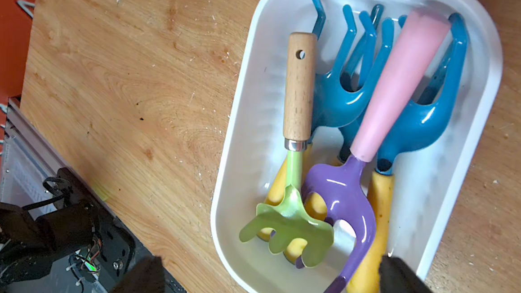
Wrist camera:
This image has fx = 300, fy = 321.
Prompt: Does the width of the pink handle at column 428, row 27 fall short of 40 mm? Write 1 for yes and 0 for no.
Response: 1

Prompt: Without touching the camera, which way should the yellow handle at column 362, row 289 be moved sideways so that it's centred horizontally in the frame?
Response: left

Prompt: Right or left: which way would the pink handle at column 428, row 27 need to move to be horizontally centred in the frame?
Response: left

